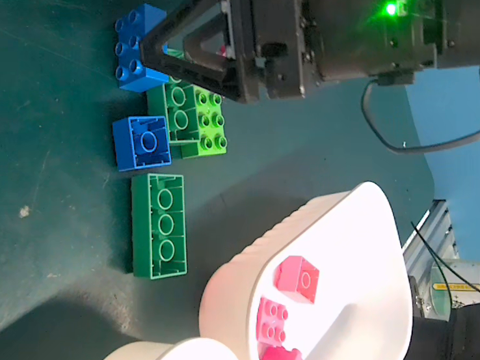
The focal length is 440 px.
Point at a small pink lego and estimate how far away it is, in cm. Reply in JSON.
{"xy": [294, 275], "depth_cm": 38.8}
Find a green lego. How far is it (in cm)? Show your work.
Location: (160, 252)
Edge pixels: (132, 226), (184, 225)
Span in the image = √((184 − 132)² + (226 − 225)²) = 52 px
True span ≈ 3.7 cm
Distance from the camera = focal length × true span ÷ span in the image = 440 × 3.7 ÷ 52 = 31.3 cm
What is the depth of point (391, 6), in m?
0.197
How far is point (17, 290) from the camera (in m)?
0.239
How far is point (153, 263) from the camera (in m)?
0.288
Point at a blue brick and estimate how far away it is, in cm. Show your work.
Location: (142, 142)
Edge pixels: (115, 145), (168, 139)
Span in the image = √((168 − 115)² + (145 − 139)²) = 53 px
True span ≈ 3.7 cm
Distance from the camera = focal length × true span ÷ span in the image = 440 × 3.7 ÷ 53 = 30.7 cm
